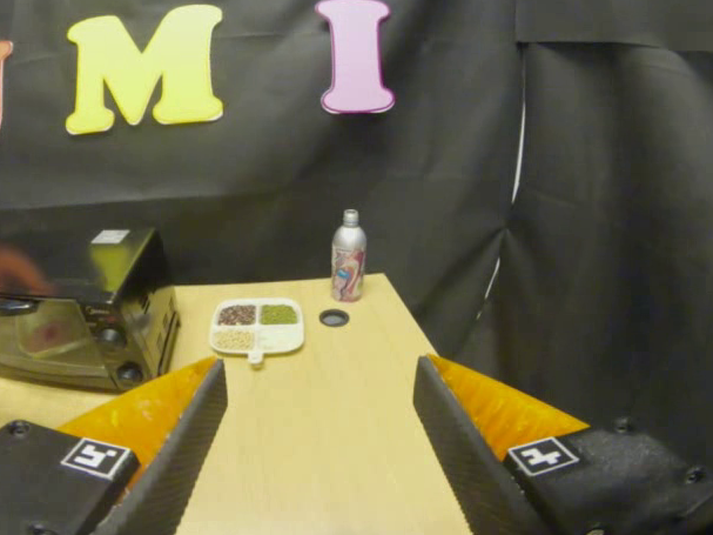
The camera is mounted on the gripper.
ok so the oven at x=59, y=322 and the metal bottle at x=348, y=258, which one is further away from the camera in this shot
=> Looks like the metal bottle.
ok so point x=334, y=467 and point x=119, y=105, which one is further away from the camera in this shot
=> Looks like point x=119, y=105.
ok so point x=382, y=500 and point x=604, y=46, which one is further away from the camera in this shot
=> Looks like point x=604, y=46.
ok so point x=516, y=319 and point x=74, y=121, which one is further away from the camera in this shot
=> Looks like point x=516, y=319.
distance the metal bottle at x=348, y=258 and the oven at x=59, y=322
=> Around 0.488 meters.
